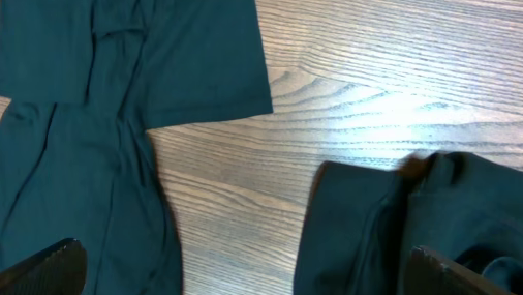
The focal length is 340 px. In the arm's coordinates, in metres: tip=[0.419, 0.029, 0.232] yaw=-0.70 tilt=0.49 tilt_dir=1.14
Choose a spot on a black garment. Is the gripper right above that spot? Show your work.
Black garment: at (484, 212)
Going straight down, the gripper lands at: (280, 177)
Gap right in the picture ≈ 0.174 m
Gap up in the picture ≈ -0.025 m
Picture right, in the arm's axes = (cos(yaw), sin(yaw)) = (cos(-0.70), sin(-0.70)) = (0.765, -0.644)
Picture up, in the arm's axes = (-sin(yaw), cos(yaw)) = (0.644, 0.765)
Move = gap right × picture right + gap up × picture up = 0.174 × (0.765, -0.644) + (-0.025) × (0.644, 0.765) = (0.117, -0.131) m
New position = tip + move = (0.419, 0.029) + (0.117, -0.131) = (0.536, -0.102) m
Distance to move = √(0.117² + (-0.131)²) = 0.176 m
Lined up (within 0.02 m)? 0.176 ≥ 0.02, so no
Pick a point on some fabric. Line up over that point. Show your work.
Fabric: at (129, 55)
Going straight down, the gripper lands at: (280, 177)
Gap right in the picture ≈ -0.149 m
Gap up in the picture ≈ 0.120 m
Picture right, in the arm's axes = (cos(yaw), sin(yaw)) = (cos(-0.70), sin(-0.70)) = (0.765, -0.644)
Picture up, in the arm's axes = (-sin(yaw), cos(yaw)) = (0.644, 0.765)
Move = gap right × picture right + gap up × picture up = -0.149 × (0.765, -0.644) + 0.120 × (0.644, 0.765) = (-0.037, 0.188) m
New position = tip + move = (0.419, 0.029) + (-0.037, 0.188) = (0.382, 0.217) m
Distance to move = √((-0.037)² + 0.188²) = 0.192 m
Lined up already (within 0.02 m)? 0.192 ≥ 0.02, so no
